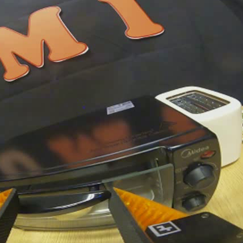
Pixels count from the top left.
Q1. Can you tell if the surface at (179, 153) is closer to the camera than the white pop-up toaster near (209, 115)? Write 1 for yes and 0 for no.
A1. 1

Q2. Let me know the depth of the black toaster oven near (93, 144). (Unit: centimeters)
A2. It's roughly 22cm from the lens.

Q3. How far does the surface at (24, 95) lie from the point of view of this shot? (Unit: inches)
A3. About 28in.

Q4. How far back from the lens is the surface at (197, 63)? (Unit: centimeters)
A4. Looks like 73cm.

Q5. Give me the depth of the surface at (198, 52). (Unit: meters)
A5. 0.70m or so.

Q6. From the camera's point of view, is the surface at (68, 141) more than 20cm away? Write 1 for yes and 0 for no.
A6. 1

